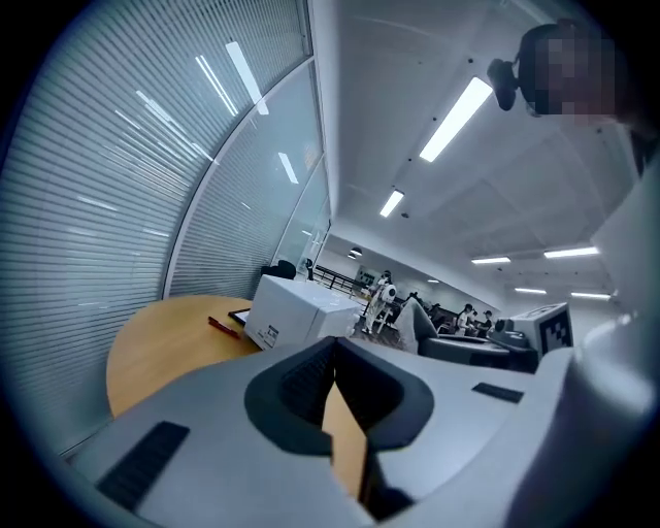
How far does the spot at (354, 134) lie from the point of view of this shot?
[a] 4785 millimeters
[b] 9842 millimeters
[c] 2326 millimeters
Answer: [c] 2326 millimeters
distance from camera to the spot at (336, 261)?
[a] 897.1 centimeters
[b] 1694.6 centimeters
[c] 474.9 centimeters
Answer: [c] 474.9 centimeters
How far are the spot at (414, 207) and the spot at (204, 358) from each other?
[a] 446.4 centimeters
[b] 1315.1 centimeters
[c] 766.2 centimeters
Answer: [a] 446.4 centimeters
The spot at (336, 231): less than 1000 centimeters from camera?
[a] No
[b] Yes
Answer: [b] Yes
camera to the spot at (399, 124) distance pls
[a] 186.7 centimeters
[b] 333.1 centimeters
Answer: [a] 186.7 centimeters
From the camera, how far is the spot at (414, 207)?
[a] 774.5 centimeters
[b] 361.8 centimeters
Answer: [b] 361.8 centimeters
